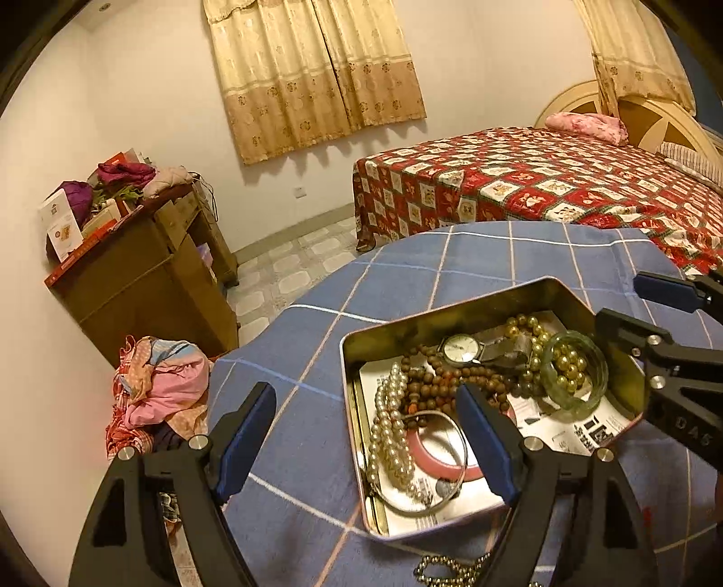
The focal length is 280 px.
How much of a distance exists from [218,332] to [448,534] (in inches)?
45.32

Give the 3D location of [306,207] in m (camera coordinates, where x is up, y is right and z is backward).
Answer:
(0.831, -0.467, -2.085)

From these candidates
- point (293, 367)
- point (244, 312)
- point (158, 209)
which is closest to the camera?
point (293, 367)

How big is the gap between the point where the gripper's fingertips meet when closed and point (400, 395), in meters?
0.07

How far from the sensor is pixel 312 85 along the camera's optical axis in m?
1.47

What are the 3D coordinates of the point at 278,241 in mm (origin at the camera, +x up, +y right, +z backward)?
(560, -694, -2116)

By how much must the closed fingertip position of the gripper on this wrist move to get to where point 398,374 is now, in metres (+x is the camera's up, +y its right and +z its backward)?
(-0.014, 0.027, -0.080)

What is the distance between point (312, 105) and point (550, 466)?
7.160ft

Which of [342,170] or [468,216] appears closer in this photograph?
[468,216]

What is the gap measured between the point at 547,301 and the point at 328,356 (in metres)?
0.22

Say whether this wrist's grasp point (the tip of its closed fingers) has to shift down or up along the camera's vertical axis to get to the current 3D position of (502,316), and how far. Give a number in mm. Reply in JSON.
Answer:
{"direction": "up", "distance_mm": 30}

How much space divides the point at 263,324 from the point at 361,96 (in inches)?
68.77

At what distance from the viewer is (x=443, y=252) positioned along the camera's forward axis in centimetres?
35.0

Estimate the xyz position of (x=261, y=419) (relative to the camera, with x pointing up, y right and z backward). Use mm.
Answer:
(-42, -40, -98)

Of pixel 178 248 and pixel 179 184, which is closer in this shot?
pixel 178 248

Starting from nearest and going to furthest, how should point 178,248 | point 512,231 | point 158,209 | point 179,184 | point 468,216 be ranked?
point 512,231 < point 468,216 < point 158,209 < point 178,248 < point 179,184

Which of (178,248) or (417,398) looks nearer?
(417,398)

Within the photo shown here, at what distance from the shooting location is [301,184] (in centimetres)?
196.4

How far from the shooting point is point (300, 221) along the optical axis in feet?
6.97

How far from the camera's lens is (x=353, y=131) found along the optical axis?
1797mm

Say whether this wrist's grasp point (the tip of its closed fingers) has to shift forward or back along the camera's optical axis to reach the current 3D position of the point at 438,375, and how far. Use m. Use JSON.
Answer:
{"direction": "forward", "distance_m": 0.064}

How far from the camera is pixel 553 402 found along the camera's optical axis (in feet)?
0.56

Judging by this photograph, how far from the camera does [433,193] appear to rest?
0.76 m

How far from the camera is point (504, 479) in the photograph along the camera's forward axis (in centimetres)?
6.1

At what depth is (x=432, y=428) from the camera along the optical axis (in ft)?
0.61

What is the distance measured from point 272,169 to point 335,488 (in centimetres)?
212.8

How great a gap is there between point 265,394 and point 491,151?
115.7cm
